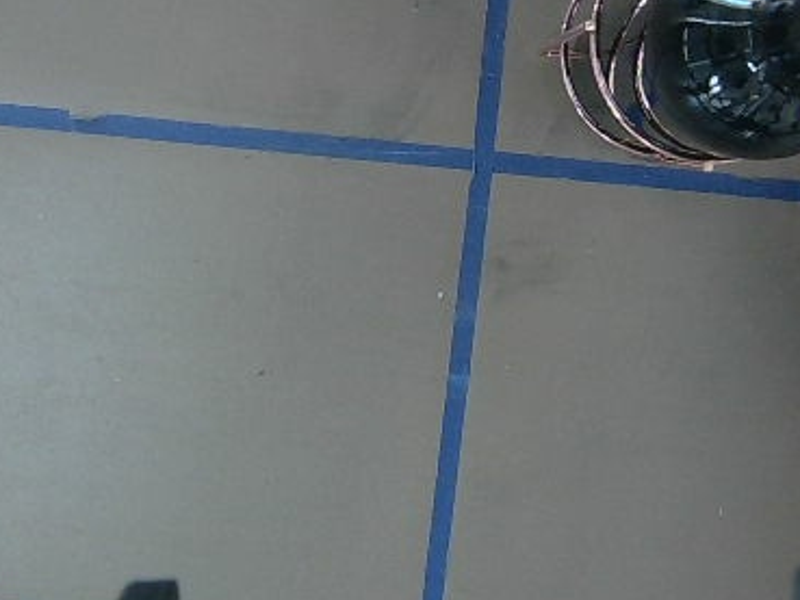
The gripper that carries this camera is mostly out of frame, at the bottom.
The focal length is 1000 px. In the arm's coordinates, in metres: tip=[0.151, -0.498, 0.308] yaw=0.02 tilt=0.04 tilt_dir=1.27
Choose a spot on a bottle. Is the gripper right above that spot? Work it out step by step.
Bottle: pixel (775, 31)
Where the gripper would land: (425, 314)
Offset right in the image ~ 0.090 m
Offset up in the image ~ 0.103 m
Image right, in the arm's axes = (cos(yaw), sin(yaw)) = (cos(0.02), sin(0.02)) = (1.000, 0.020)
Image up, in the arm's axes = (-sin(yaw), cos(yaw)) = (-0.020, 1.000)
Move = offset right * image right + offset up * image up = 0.090 * (1.000, 0.020) + 0.103 * (-0.020, 1.000) = (0.088, 0.105) m
New position = tip + move = (0.151, -0.498) + (0.088, 0.105) = (0.239, -0.393) m
Length of the move = sqrt(0.088**2 + 0.105**2) = 0.137 m
Lined up (within 0.02 m)? 0.137 >= 0.02, so no
